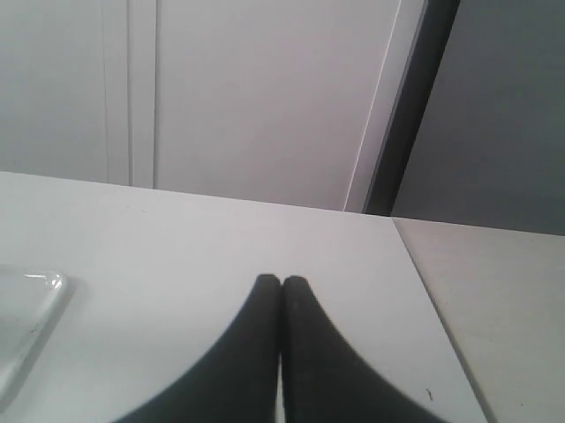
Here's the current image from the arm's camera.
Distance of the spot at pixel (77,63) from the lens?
95.2 cm
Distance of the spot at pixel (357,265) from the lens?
62.5 cm
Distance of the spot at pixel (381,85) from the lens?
98.7 cm
